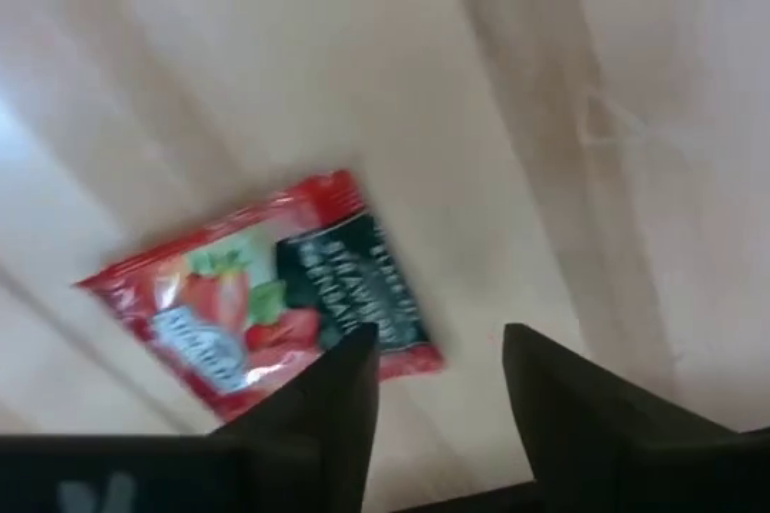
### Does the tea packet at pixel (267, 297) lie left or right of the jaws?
left

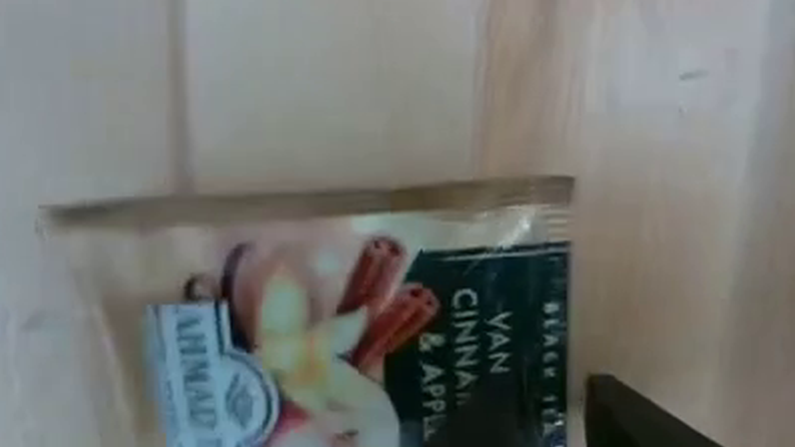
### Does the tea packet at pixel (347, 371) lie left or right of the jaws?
left

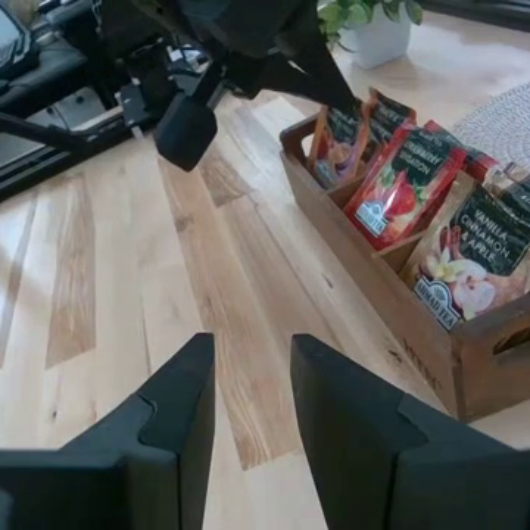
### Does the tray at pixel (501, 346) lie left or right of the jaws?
right

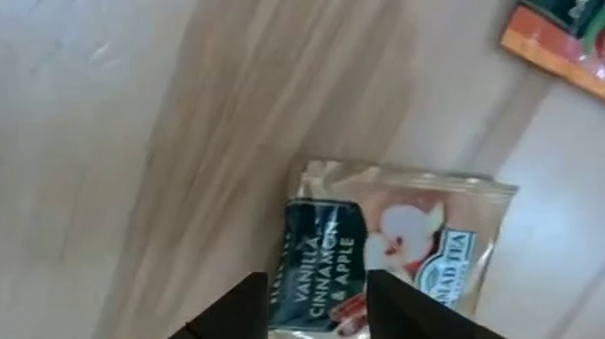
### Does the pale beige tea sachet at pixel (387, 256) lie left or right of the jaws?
right

